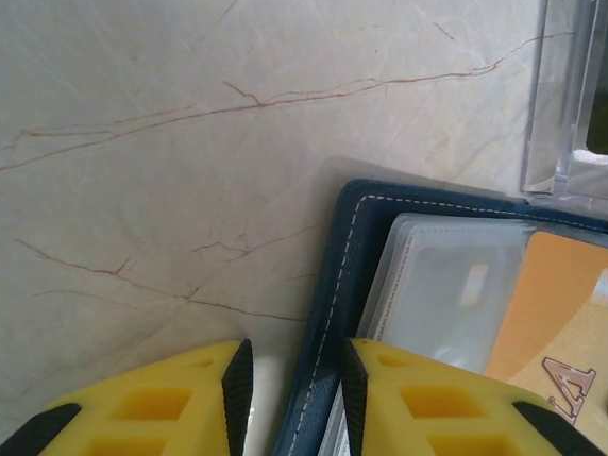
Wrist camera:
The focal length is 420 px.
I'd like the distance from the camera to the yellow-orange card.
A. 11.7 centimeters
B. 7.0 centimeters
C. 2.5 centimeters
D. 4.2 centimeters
A.
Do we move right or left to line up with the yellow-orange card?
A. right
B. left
A.
